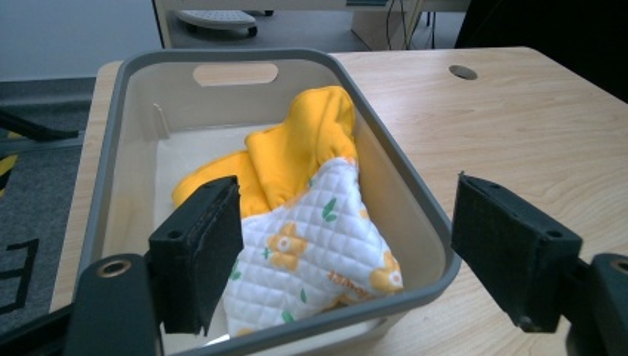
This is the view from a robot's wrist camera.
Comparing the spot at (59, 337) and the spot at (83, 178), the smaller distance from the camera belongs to the spot at (59, 337).
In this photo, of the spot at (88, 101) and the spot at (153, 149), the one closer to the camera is the spot at (153, 149).
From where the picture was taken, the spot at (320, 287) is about 19.2 centimeters away.
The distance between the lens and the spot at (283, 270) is 20.9 centimeters.
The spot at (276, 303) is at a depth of 20.7 centimeters.
